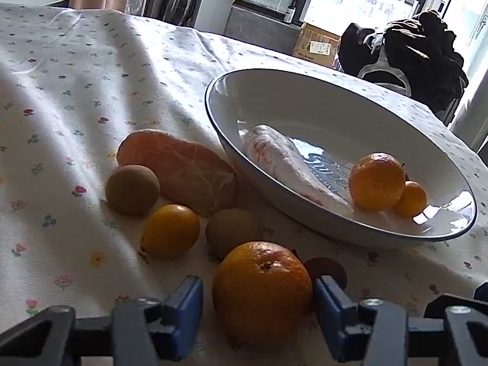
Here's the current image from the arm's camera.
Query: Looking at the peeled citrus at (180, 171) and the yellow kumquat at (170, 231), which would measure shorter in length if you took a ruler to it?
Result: yellow kumquat
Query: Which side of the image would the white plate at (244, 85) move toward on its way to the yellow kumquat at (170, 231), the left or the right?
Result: left
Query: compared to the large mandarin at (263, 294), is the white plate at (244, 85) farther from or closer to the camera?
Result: farther
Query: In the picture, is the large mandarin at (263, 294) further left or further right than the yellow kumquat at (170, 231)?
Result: right
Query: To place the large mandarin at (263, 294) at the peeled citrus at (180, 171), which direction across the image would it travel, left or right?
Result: left
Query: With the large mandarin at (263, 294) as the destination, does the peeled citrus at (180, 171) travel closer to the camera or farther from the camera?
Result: closer
